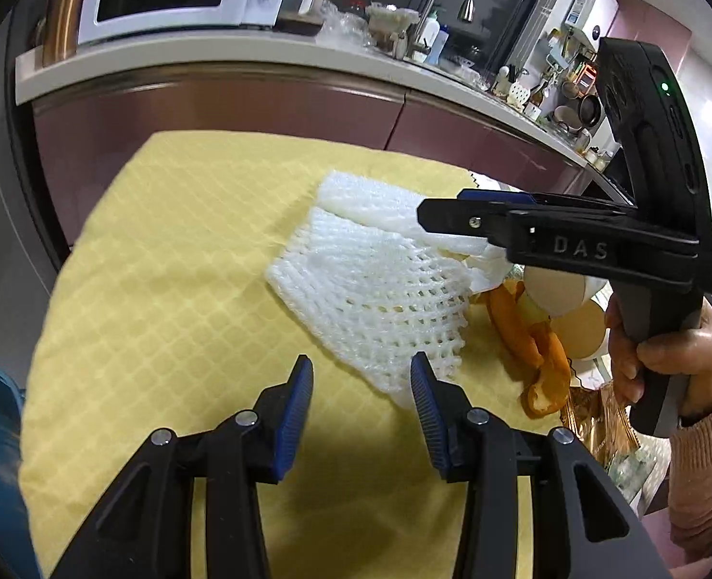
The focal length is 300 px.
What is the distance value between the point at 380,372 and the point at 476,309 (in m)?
0.09

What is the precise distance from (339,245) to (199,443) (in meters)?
0.13

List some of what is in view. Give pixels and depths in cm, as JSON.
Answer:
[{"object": "yellow tablecloth", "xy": [175, 283], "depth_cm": 13.4}]

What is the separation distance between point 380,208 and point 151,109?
1.441 ft

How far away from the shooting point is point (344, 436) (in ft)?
0.39

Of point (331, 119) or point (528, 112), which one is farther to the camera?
point (528, 112)

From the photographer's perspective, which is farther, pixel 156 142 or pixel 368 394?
pixel 156 142

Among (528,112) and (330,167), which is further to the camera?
(528,112)

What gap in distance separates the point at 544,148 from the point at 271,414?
51.99 inches

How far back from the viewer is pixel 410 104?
1.814 feet

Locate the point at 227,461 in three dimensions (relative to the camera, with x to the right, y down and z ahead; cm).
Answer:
(-3.2, 4.2, 5.9)

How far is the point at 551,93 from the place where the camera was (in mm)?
1418

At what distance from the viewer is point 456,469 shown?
64 millimetres

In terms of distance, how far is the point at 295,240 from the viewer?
0.17 meters

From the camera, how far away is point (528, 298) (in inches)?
7.12

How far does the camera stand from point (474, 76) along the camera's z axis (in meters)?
1.09

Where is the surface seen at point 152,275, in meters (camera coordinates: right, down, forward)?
(-0.108, -0.007, 0.131)

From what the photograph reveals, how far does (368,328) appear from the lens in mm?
148
